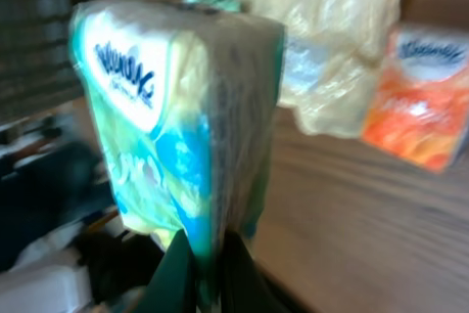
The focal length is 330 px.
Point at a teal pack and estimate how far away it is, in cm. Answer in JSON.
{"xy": [177, 61], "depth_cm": 6.4}
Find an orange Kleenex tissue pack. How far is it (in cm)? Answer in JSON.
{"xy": [446, 63], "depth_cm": 16.2}
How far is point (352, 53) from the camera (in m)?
0.205
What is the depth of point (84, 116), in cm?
77.0
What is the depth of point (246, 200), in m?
0.093
